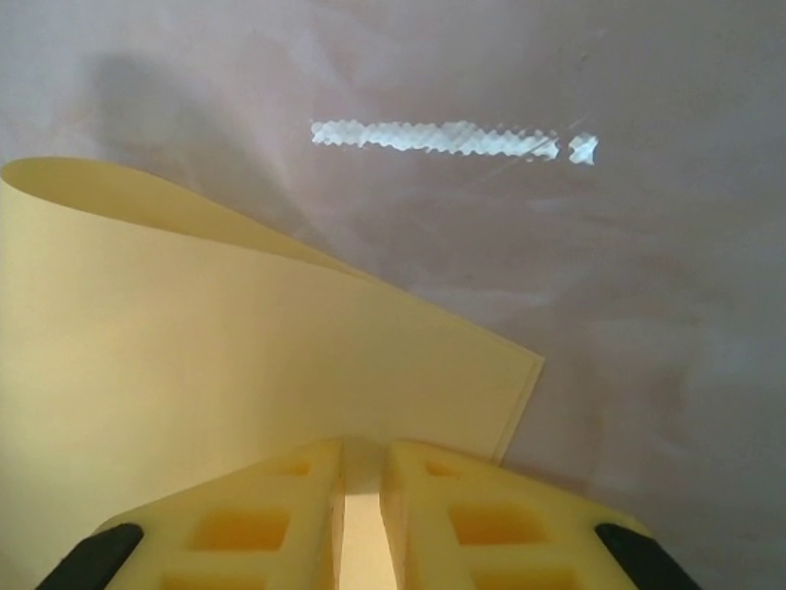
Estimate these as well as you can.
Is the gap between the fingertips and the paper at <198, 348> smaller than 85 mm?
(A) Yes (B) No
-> A
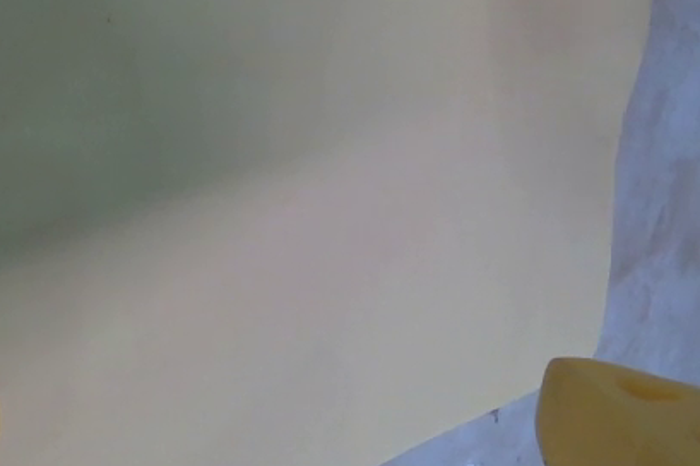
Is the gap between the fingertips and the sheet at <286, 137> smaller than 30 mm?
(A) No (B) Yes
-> A
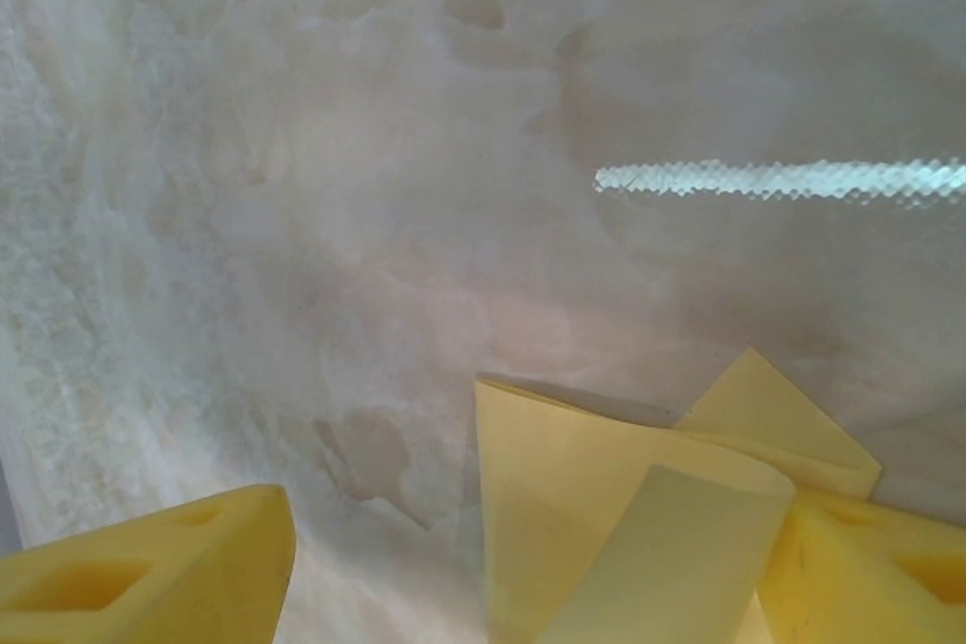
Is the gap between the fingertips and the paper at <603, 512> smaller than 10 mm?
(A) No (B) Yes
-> A
